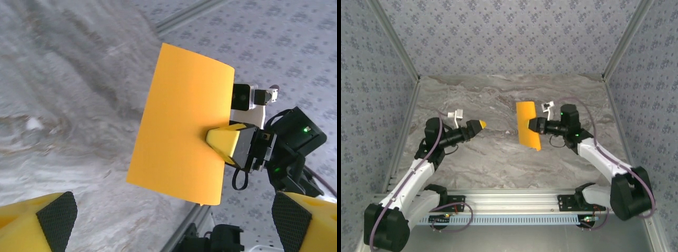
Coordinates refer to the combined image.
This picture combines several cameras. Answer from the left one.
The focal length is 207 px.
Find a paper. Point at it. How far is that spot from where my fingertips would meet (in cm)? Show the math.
Where the fingertips would meet: pixel (174, 203), depth: about 9.3 cm
Paper: pixel (184, 152), depth: about 26.0 cm
Forward = object depth - fingertip depth = 26.0 - 9.3 = 16.7 cm
Right of the fingertips: about 1.6 cm
Down from the fingertips: about -0.2 cm
Straight-line distance = sqrt(forward^2 + right^2 + down^2) = sqrt(16.7^2 + 1.6^2 + (-0.2)^2) = 16.8 cm
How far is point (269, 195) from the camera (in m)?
0.746
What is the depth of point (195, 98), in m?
0.257
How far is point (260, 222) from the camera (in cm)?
76.0
